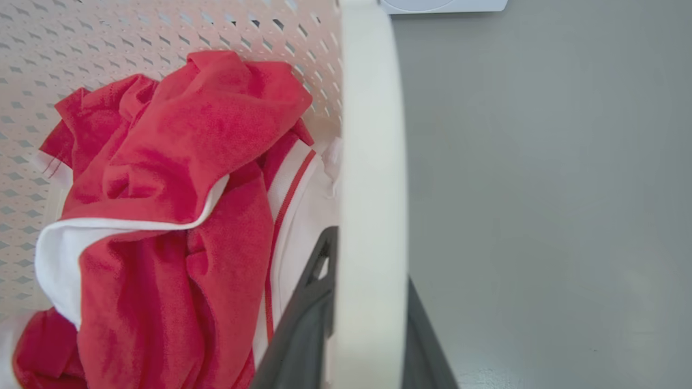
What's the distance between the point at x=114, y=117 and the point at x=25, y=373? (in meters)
0.131

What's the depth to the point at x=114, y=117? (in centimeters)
19.1

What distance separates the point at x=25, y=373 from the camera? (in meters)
0.142

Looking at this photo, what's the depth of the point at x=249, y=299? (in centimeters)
13.5

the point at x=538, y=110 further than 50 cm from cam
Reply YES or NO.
NO

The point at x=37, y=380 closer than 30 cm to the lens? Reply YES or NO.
YES

